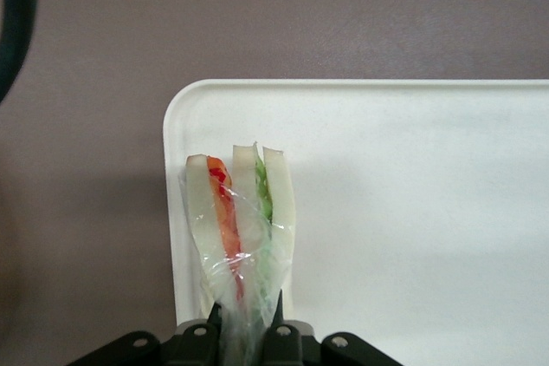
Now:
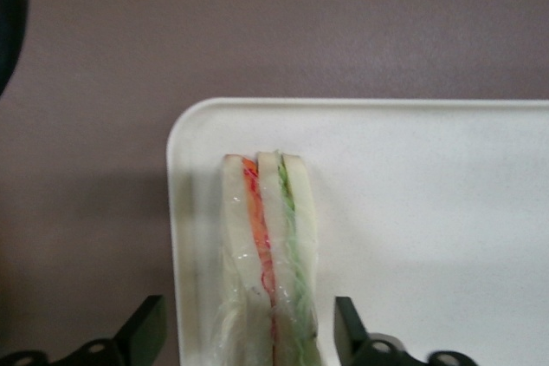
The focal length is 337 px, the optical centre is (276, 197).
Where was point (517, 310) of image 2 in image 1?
[482, 274]
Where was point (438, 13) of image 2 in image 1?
[406, 1]
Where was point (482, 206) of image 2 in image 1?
[449, 178]
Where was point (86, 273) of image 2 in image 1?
[91, 241]
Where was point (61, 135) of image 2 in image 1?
[68, 115]
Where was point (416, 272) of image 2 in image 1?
[390, 239]
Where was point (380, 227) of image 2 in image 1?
[357, 198]
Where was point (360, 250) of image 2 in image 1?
[339, 218]
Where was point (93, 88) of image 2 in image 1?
[97, 72]
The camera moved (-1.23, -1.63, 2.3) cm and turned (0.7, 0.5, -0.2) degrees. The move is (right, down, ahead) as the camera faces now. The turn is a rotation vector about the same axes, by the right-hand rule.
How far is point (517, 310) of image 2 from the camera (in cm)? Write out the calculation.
Same point in image 1: (482, 274)
Lens distortion: small
Corrected for the turn = (482, 274) rotated by (-0.7, -0.5, 0.2) degrees = (478, 279)
Disparity in x = 478 − 517 = -39 px
Pixels from centre = 478 − 276 = 202 px
Depth = (focal length × move right − pixels from centre × move ahead) / disparity = (337 × (-1.23) − 202 × 2.3) / (-39) = (-414.51 − 464.6) / (-39) = -879.11 / (-39) = 22.5 cm
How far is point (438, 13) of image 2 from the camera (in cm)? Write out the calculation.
Same point in image 1: (406, 1)
Lens distortion: small
Corrected for the turn = (406, 1) rotated by (-0.7, -0.5, 0.2) degrees = (402, 8)
Disparity in x = 402 − 438 = -36 px
Pixels from centre = 402 − 276 = 126 px
Depth = (focal length × move right − pixels from centre × move ahead) / disparity = (337 × (-1.23) − 126 × 2.3) / (-36) = (-414.51 − 289.8) / (-36) = -704.31 / (-36) = 19.6 cm
